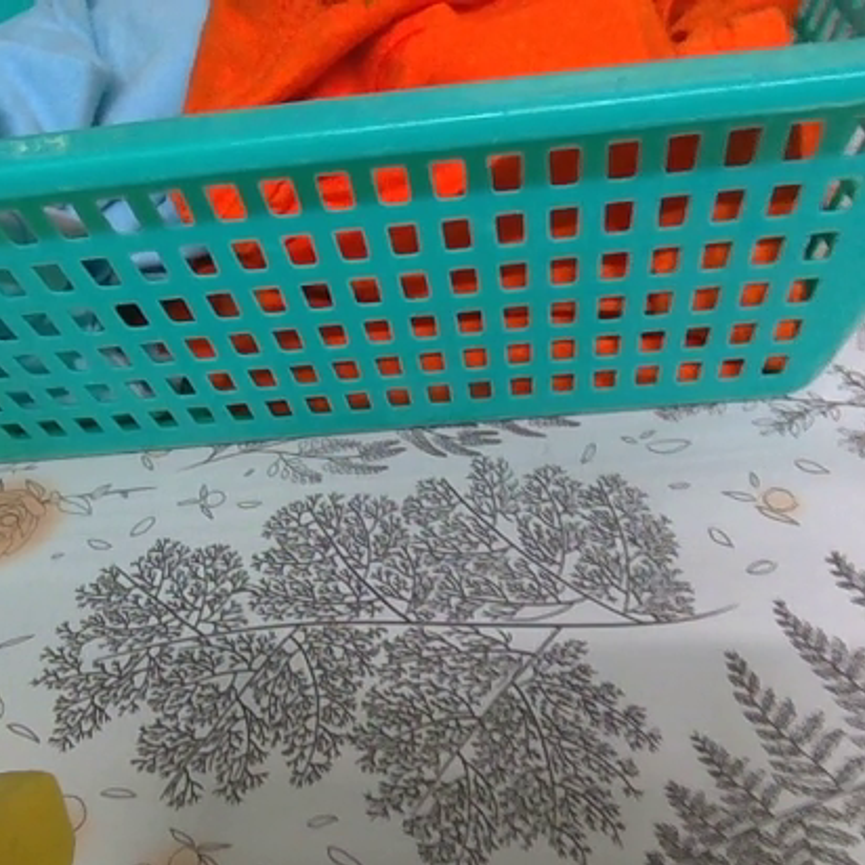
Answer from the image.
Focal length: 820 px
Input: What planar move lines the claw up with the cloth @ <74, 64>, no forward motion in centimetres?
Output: Move 11.3 centimeters to the left and 8.4 centimeters up.
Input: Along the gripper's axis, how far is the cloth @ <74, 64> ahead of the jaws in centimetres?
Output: 19.6 centimeters.
